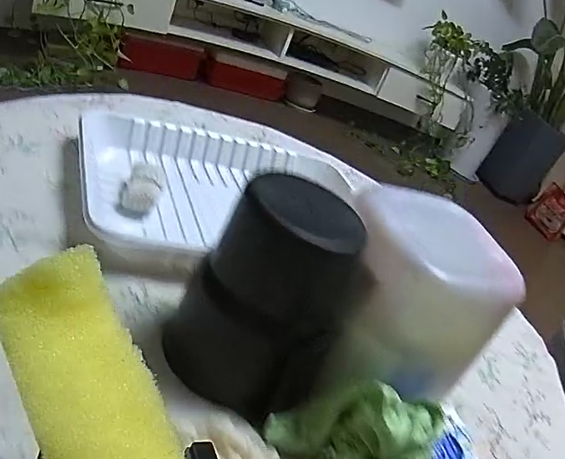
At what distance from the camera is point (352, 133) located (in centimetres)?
240.3

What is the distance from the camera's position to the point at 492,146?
264.8 centimetres

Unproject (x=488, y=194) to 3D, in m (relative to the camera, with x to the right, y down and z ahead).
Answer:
(1.163, -0.231, 2.727)

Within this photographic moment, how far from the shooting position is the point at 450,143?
2565mm

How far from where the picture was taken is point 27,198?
349 millimetres

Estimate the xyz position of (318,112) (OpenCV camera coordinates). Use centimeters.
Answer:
(19.1, -55.7, 243.6)

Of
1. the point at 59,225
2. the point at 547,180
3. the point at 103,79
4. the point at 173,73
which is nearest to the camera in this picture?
the point at 59,225

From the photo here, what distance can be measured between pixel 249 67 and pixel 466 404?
6.460ft

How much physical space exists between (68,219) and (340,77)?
2027 mm

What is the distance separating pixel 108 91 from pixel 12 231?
153.6 cm

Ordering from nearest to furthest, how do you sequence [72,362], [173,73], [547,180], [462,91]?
[72,362], [173,73], [462,91], [547,180]

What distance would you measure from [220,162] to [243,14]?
6.140ft

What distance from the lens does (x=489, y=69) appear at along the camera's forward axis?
7.961 feet

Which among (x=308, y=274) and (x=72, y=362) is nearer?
(x=72, y=362)

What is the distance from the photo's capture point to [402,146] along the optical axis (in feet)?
8.351

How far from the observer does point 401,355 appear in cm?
27.2

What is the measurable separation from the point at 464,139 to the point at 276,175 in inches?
98.72

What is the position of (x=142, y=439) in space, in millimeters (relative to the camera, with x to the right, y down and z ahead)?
(-24, 37, 84)

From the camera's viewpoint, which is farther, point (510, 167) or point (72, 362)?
point (510, 167)

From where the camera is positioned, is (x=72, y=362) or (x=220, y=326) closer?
(x=72, y=362)

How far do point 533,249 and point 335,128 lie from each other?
116.7cm

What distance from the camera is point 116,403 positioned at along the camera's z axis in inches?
3.37

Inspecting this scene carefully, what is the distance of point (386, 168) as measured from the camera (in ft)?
7.227
